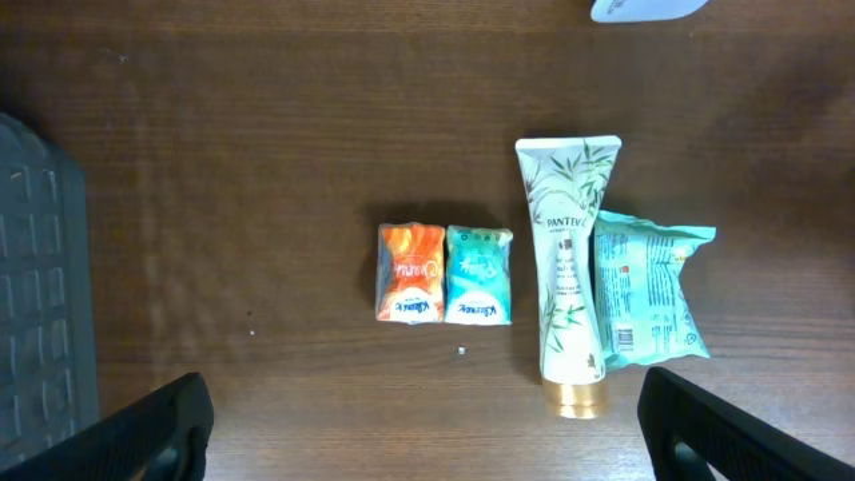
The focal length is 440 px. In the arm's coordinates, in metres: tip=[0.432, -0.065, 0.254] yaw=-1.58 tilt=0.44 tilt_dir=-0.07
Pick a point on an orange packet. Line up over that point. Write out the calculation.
Orange packet: at (410, 266)
Going straight down, the gripper lands at: (419, 281)
Offset right in the picture ≈ -0.006 m
Offset up in the picture ≈ 0.012 m
Picture right, in the arm's axes = (cos(yaw), sin(yaw)) = (cos(-1.58), sin(-1.58)) = (-0.009, -1.000)
Picture up, in the arm's axes = (-sin(yaw), cos(yaw)) = (1.000, -0.009)
Move = offset right · picture right + offset up · picture up = -0.006 · (-0.009, -1.000) + 0.012 · (1.000, -0.009) = (0.012, 0.006) m
Goal = tip + move = (0.432, -0.065) + (0.012, 0.006) = (0.444, -0.059) m
Distance to move = √(0.012² + 0.006²) = 0.013 m
Lined up before moving (within 0.02 m)? 0.013 < 0.02, so yes
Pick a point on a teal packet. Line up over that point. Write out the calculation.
Teal packet: at (478, 246)
Going straight down, the gripper lands at: (419, 281)
Offset right in the picture ≈ 0.045 m
Offset up in the picture ≈ 0.027 m
Picture right, in the arm's axes = (cos(yaw), sin(yaw)) = (cos(-1.58), sin(-1.58)) = (-0.009, -1.000)
Picture up, in the arm's axes = (-sin(yaw), cos(yaw)) = (1.000, -0.009)
Move = offset right · picture right + offset up · picture up = 0.045 · (-0.009, -1.000) + 0.027 · (1.000, -0.009) = (0.027, -0.045) m
Goal = tip + move = (0.432, -0.065) + (0.027, -0.045) = (0.459, -0.110) m
Distance to move = √(0.027² + (-0.045)²) = 0.052 m
Lined up before moving (within 0.02 m)? 0.052 ≥ 0.02, so no
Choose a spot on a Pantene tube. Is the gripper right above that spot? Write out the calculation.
Pantene tube: at (565, 165)
Going straight down, the gripper lands at: (419, 281)
Offset right in the picture ≈ 0.108 m
Offset up in the picture ≈ 0.088 m
Picture right, in the arm's axes = (cos(yaw), sin(yaw)) = (cos(-1.58), sin(-1.58)) = (-0.009, -1.000)
Picture up, in the arm's axes = (-sin(yaw), cos(yaw)) = (1.000, -0.009)
Move = offset right · picture right + offset up · picture up = 0.108 · (-0.009, -1.000) + 0.088 · (1.000, -0.009) = (0.087, -0.109) m
Goal = tip + move = (0.432, -0.065) + (0.087, -0.109) = (0.519, -0.174) m
Distance to move = √(0.087² + (-0.109)²) = 0.139 m
Lined up (within 0.02 m)? 0.139 ≥ 0.02, so no
